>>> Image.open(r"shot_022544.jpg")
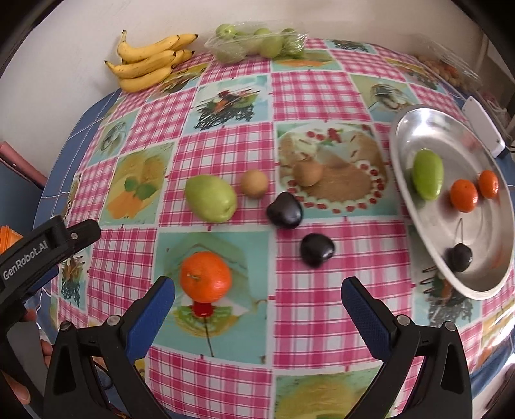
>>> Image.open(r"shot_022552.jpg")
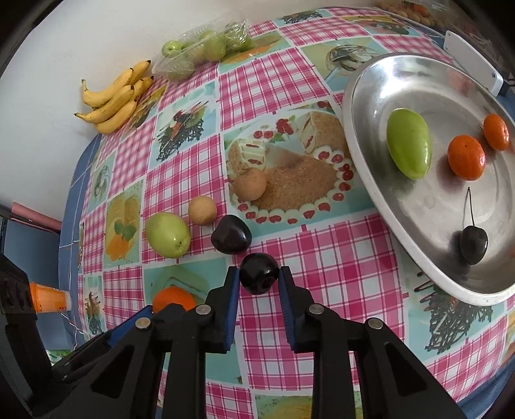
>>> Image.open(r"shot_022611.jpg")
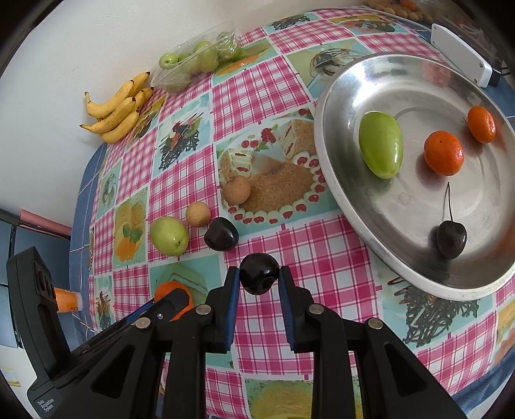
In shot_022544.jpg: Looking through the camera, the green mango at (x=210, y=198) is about 0.152 m away.
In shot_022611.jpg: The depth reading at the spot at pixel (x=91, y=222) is 0.372 m.
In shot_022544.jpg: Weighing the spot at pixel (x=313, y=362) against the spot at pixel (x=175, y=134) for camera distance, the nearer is the spot at pixel (x=313, y=362).
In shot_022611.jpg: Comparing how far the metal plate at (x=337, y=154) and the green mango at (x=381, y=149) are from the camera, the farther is the metal plate.
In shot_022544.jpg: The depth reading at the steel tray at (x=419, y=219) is 0.115 m.
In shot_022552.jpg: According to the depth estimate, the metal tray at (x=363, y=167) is 0.101 m from the camera.
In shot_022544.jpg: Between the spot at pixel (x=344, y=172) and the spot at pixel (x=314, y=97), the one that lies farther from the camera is the spot at pixel (x=314, y=97).
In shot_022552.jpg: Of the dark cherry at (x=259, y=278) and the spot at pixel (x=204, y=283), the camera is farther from the spot at pixel (x=204, y=283).
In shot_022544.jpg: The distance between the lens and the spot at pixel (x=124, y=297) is 0.171 m.
